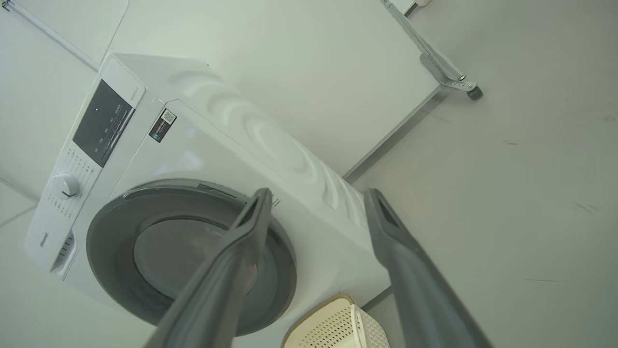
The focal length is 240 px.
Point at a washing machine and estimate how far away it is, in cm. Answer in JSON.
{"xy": [175, 149], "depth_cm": 42.9}
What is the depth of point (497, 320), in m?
0.41
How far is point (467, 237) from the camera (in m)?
0.55
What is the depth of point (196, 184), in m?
0.45
